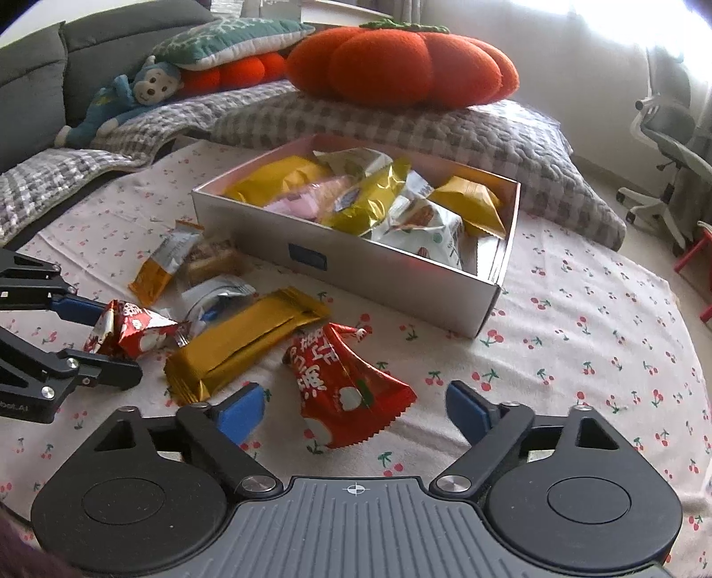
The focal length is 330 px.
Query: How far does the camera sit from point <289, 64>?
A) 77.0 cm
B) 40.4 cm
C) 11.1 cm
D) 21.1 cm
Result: B)
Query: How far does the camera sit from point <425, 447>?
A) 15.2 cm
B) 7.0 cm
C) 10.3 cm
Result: A)
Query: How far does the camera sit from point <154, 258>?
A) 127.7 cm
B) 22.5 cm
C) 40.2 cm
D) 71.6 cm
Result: B)
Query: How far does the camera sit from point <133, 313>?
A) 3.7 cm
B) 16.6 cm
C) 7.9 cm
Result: B)
